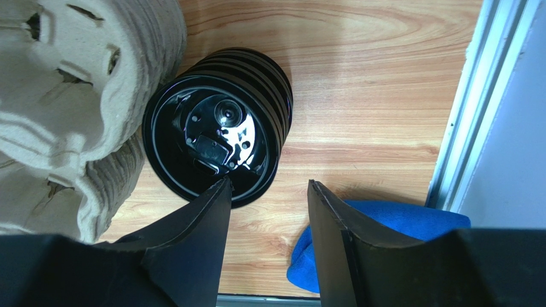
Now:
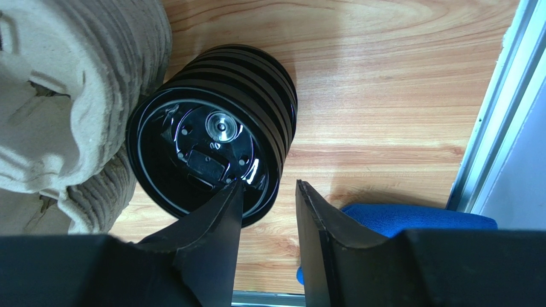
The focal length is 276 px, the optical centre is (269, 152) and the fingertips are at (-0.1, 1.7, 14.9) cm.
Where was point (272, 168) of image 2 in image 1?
[272, 153]
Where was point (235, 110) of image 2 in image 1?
[244, 96]
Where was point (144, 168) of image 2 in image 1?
[156, 150]
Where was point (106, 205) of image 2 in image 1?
[116, 187]
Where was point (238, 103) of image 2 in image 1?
[247, 91]
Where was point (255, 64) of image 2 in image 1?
[259, 63]
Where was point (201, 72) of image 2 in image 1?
[213, 65]
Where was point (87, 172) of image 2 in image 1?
[109, 147]
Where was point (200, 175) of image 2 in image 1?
[205, 159]
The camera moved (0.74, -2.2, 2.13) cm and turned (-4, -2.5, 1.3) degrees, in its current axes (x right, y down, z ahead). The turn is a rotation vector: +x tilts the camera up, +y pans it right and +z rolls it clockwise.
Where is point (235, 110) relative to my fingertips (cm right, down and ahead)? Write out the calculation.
Same point in image 1: (244, 96)
Lens distortion: small
Corrected for the turn = (244, 96) rotated by (4, 2.5, -1.3) degrees = (254, 76)
Shift in y = 76 − 110 = -34 px
Pixels from centre = 76 − 152 = -76 px
Depth = (focal length × move down − pixels from centre × move ahead) ÷ shift = (276 × (-2.2) − (-76) × 2.13) ÷ (-34) = (-607.2 − (-161.88)) ÷ (-34) = -445.32 ÷ (-34) = 13.1 cm
Right of the camera = (x − centre x) × depth ÷ focal length = (235 − 269) × 13.1 ÷ 276 = -1.6 cm
Down from the camera = (y − centre y) × depth ÷ focal length = (110 − 152) × 13.1 ÷ 276 = -2.0 cm
Offset = (right, down, depth) − fingertips = (-1.6, -2.0, 13.1) − (-0.1, 1.7, 14.9) = (-1.5, -3.7, -1.8) cm
Between the fingers? no
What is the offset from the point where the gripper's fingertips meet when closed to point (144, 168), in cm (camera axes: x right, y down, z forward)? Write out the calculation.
Same point in image 1: (156, 150)
Lens distortion: small
Corrected for the turn = (156, 150) rotated by (4, 2.5, -1.3) degrees = (169, 133)
Shift in y = 133 − 168 = -35 px
Pixels from centre = 133 − 152 = -19 px
Depth = (focal length × move down − pixels from centre × move ahead) ÷ shift = (276 × (-2.2) − (-19) × 2.13) ÷ (-35) = (-607.2 − (-40.47)) ÷ (-35) = -566.73 ÷ (-35) = 16.2 cm
Right of the camera = (x − centre x) × depth ÷ focal length = (144 − 269) × 16.2 ÷ 276 = -7.3 cm
Down from the camera = (y − centre y) × depth ÷ focal length = (168 − 152) × 16.2 ÷ 276 = 0.9 cm
Offset = (right, down, depth) − fingertips = (-7.3, 0.9, 16.2) − (-0.1, 1.7, 14.9) = (-7.2, -0.8, 1.3) cm
Between the fingers? no
